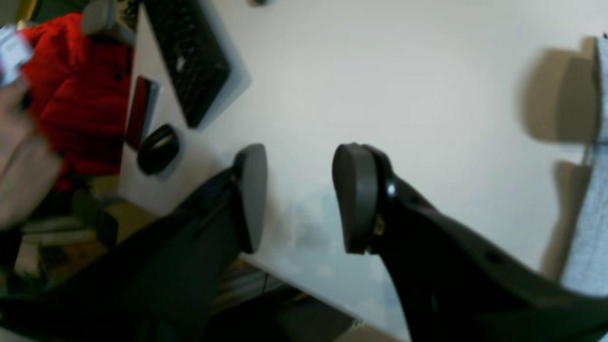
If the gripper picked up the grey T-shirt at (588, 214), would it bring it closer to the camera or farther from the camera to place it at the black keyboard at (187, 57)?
farther
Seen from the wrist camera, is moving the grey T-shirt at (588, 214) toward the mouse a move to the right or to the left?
left
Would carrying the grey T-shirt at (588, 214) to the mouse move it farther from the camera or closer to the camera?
farther
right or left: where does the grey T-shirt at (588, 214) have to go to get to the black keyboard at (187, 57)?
left
